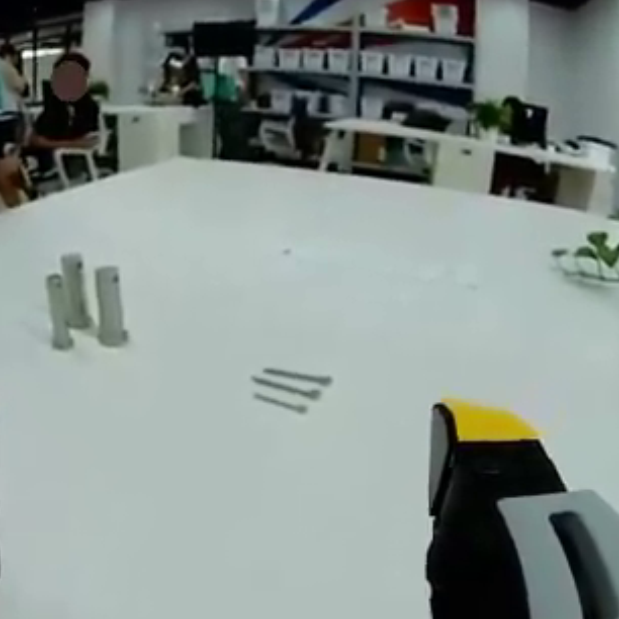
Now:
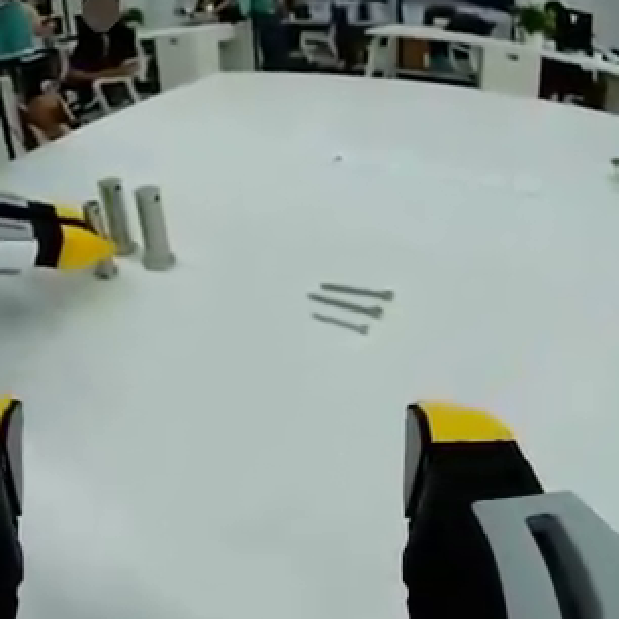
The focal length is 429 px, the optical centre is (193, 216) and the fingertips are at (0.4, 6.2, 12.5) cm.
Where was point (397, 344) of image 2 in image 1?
[334, 424]
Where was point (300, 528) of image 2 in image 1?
[247, 583]
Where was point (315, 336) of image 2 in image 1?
[256, 415]
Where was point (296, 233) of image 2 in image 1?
[242, 320]
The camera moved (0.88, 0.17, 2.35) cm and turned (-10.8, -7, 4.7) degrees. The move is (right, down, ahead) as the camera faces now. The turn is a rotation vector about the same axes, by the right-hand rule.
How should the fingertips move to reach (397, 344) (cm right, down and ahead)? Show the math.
Match in image 1: (334, 424)
Lens distortion: too large to triangulate
Depth by eye ~ 23.0 cm
Right of the camera ~ 12.3 cm
Down from the camera ~ 7.8 cm
Offset = (right, down, depth) - fingertips = (12.3, 7.8, 23.0) - (0.4, 6.2, 12.5) = (11.9, 1.6, 10.5) cm
Between the fingers? no
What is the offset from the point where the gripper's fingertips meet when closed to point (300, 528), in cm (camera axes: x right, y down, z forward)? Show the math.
Match in image 1: (247, 583)
Lens distortion: too large to triangulate
Depth by eye ~ 14.2 cm
Right of the camera ~ 4.5 cm
Down from the camera ~ 13.3 cm
Offset = (right, down, depth) - fingertips = (4.5, 13.3, 14.2) - (0.4, 6.2, 12.5) = (4.1, 7.1, 1.7) cm
Between the fingers? no
